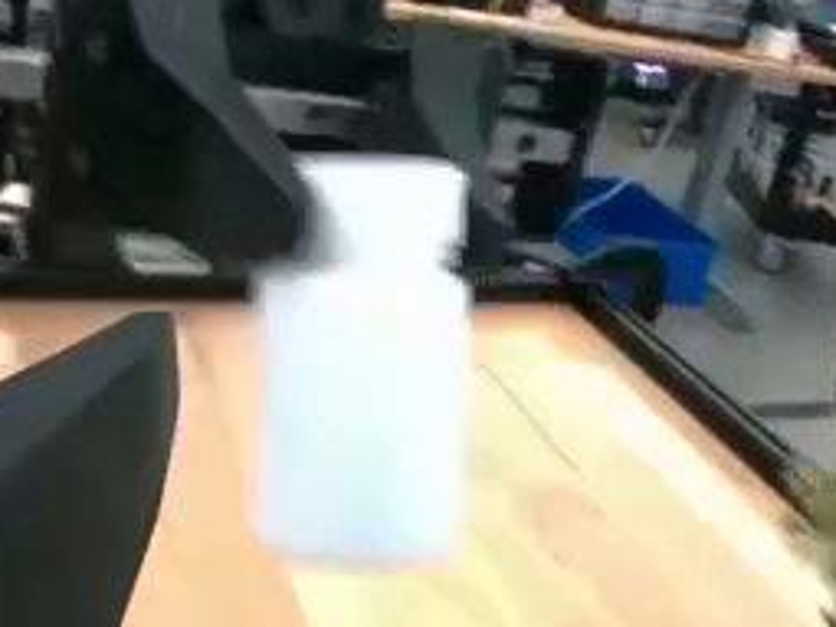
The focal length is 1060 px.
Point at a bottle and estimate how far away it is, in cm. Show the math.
Location: (365, 303)
Edge pixels: (362, 155), (362, 562)
Apparent size = 562 - 155 = 407 px
Physical size: about 7.2 cm
Depth = focal length * physical size / apparent size = 1060 * 7.2 / 407 = 18.8 cm
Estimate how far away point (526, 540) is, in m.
0.51
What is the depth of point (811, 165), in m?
3.44
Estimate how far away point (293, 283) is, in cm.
19.1
